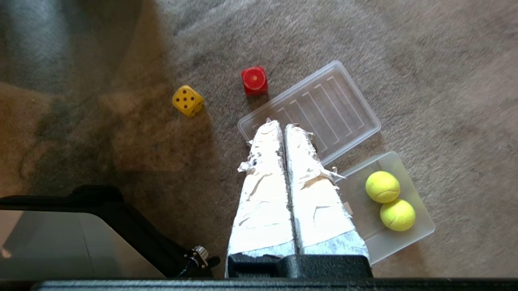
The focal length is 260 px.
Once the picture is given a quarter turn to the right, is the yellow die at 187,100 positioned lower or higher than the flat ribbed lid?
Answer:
higher
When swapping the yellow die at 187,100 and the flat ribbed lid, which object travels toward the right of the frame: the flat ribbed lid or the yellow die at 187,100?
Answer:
the yellow die
